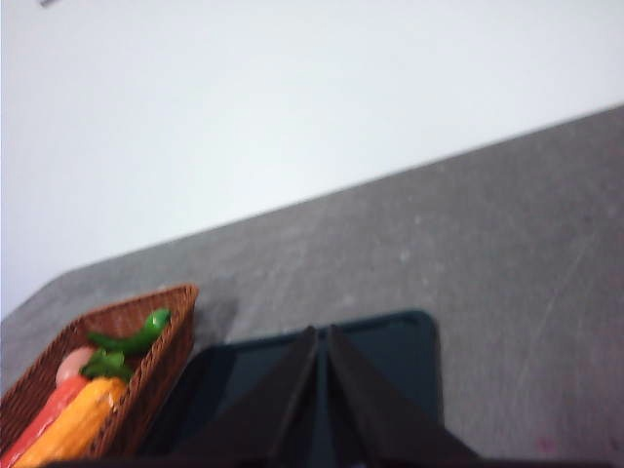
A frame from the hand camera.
the dark tray at pixel (400, 341) forward separation from the gripper tips along the gripper's axis (meters) = 0.222
left or right from the fingertips to the long orange-red vegetable at pixel (61, 397) = left
the long orange-red vegetable at pixel (61, 397) forward offset from the jaw tips along the gripper's axis (meters) = 0.249
lateral move to align with the dark tray at pixel (400, 341) (meters) = right by 0.070
TCP vertical move in camera frame for the long orange-red vegetable at pixel (61, 397) = down
